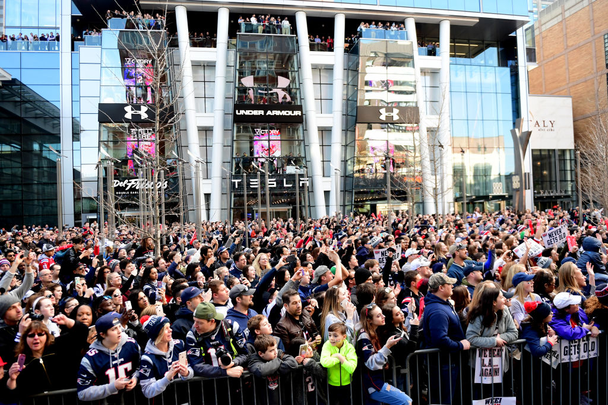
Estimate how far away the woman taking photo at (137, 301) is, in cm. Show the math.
Opposite edges: (131, 291), (144, 308)
Real size ~ 30.3 cm
Apparent size = sqrt((144 - 131)**2 + (308 - 291)**2) = 21 px
Focal length ~ 470 px
Depth = focal length * real size / apparent size = 470 * 30.3 / 21 = 678.1 cm
